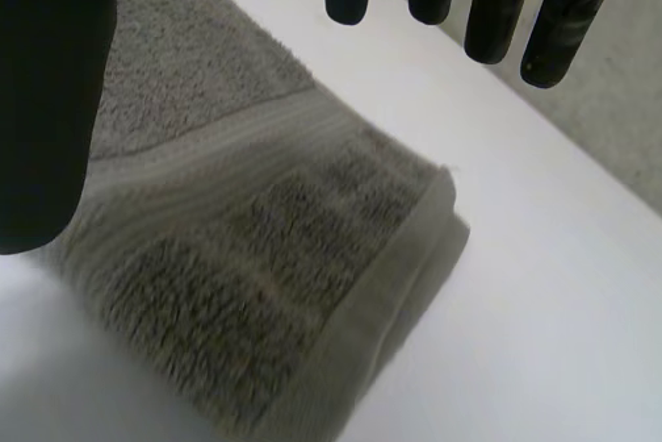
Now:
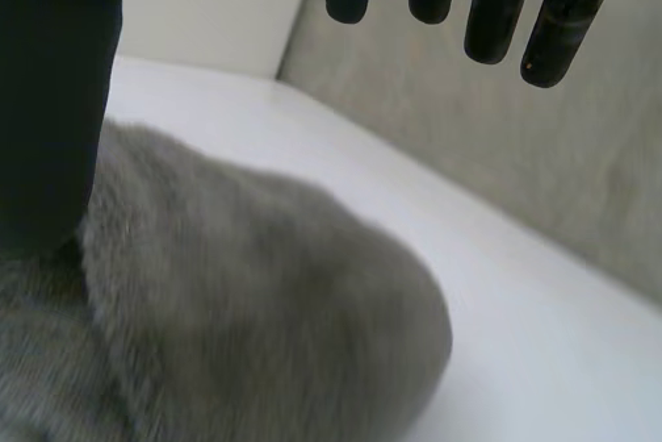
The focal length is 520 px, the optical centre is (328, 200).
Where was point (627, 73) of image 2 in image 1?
out of view
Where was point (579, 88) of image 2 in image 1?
out of view
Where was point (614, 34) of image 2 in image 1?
out of view
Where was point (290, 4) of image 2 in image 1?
out of view
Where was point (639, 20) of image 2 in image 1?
out of view
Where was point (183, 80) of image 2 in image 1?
out of view
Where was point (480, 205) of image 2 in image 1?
out of view
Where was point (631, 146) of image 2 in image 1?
out of view
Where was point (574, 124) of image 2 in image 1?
out of view
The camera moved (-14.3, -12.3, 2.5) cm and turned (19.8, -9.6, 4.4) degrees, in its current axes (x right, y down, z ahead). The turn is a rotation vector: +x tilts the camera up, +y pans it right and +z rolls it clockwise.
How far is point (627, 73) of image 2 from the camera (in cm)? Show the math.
Match in image 1: out of view, so can't triangulate
Depth by eye ≈ 60.2 cm
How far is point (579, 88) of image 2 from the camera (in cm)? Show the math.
Match in image 1: out of view, so can't triangulate
Depth by eye ≈ 63.7 cm
